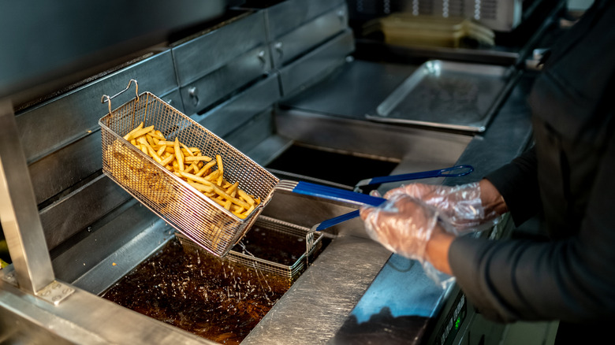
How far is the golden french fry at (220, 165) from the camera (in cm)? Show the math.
Endpoints: (218, 154), (222, 174)
Real size ≈ 5.3 cm
Size in pixels = √((222 - 218)² + (174 - 154)²) = 20 px
Focal length ≈ 550 px
Distance = focal length × real size / size in pixels = 550 × 5.3 / 20 = 145.8 cm
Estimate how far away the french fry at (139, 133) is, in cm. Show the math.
Endpoints: (125, 138), (154, 126)
Real size ≈ 8.0 cm
Size in pixels = √((154 - 125)² + (138 - 126)²) = 31 px
Distance = focal length × real size / size in pixels = 550 × 8.0 / 31 = 141.9 cm
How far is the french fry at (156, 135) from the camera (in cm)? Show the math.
Endpoints: (147, 133), (166, 139)
Real size ≈ 5.1 cm
Size in pixels = √((166 - 147)² + (139 - 133)²) = 20 px
Distance = focal length × real size / size in pixels = 550 × 5.1 / 20 = 140.2 cm
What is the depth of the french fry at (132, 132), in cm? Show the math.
Endpoints: (125, 139), (143, 123)
Real size ≈ 6.3 cm
Size in pixels = √((143 - 125)² + (139 - 123)²) = 24 px
Distance = focal length × real size / size in pixels = 550 × 6.3 / 24 = 144.4 cm
